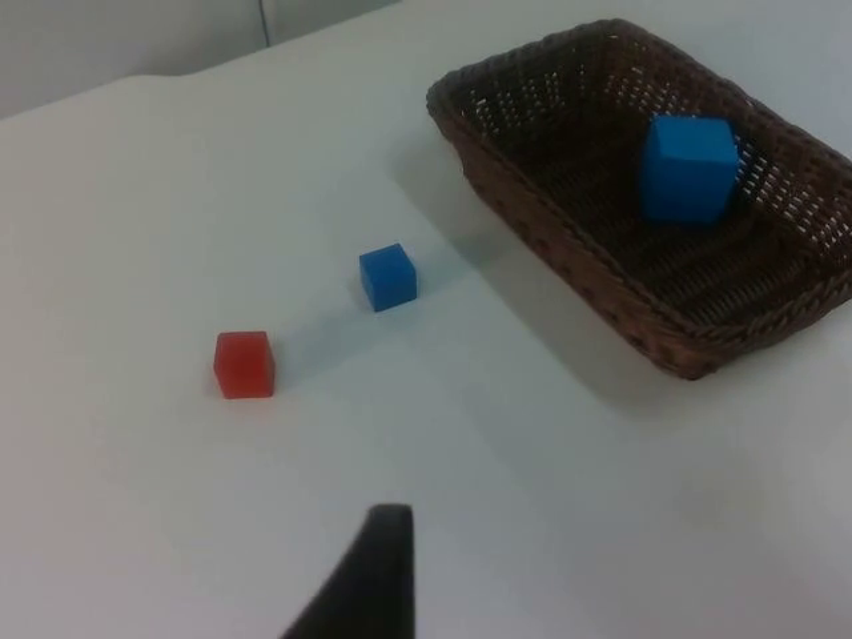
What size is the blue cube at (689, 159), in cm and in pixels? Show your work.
Physical span ≈ 6.8 cm
Edges: (685, 221), (693, 117)
Span in pixels = √((693 − 685)² + (221 − 117)²) = 104 px
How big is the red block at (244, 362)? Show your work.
Physical span ≈ 3.9 cm
Edges: (243, 332), (246, 397)
Span in pixels = √((246 − 243)² + (397 − 332)²) = 65 px
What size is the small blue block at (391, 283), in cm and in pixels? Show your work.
Physical span ≈ 3.7 cm
Edges: (379, 249), (398, 304)
Span in pixels = √((398 − 379)² + (304 − 249)²) = 58 px
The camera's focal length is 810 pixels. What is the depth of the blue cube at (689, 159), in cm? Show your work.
Depth = focal length × physical span / span in pixels = 810 × 6.8 / 104 = 53.0 cm
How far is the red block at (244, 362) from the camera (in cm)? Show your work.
Depth = focal length × physical span / span in pixels = 810 × 3.9 / 65 = 48.6 cm
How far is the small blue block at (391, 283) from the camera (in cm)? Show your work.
Depth = focal length × physical span / span in pixels = 810 × 3.7 / 58 = 51.7 cm
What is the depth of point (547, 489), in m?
0.441
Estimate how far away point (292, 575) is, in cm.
41.3
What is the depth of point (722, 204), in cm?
53.9
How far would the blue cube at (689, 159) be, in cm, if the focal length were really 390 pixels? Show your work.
Depth = focal length × physical span / span in pixels = 390 × 6.8 / 104 = 25.5 cm
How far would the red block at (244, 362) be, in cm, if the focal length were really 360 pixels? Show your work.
Depth = focal length × physical span / span in pixels = 360 × 3.9 / 65 = 21.6 cm
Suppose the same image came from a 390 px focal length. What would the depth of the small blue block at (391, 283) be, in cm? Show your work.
Depth = focal length × physical span / span in pixels = 390 × 3.7 / 58 = 24.9 cm
